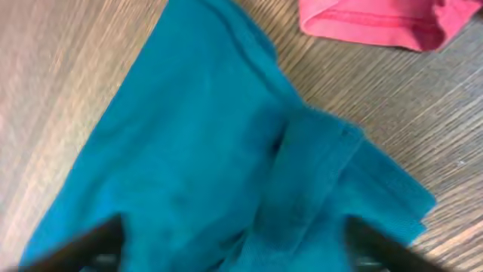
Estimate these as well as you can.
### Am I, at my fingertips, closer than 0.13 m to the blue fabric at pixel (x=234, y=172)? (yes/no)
yes

